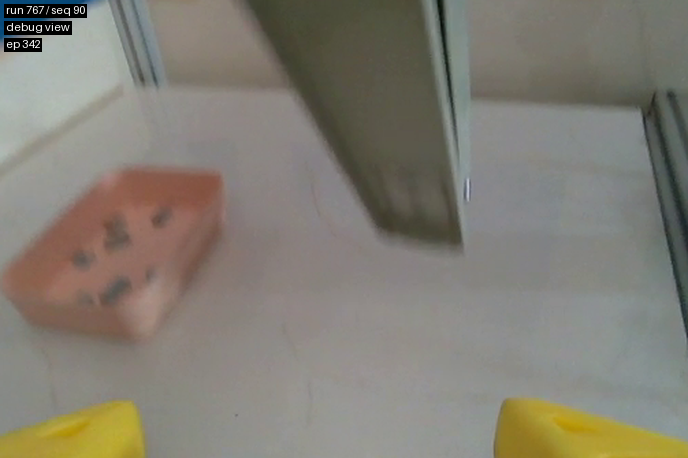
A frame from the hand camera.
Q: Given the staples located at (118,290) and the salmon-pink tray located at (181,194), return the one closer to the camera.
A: The staples
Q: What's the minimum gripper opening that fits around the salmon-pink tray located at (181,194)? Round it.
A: Approx. 19 cm
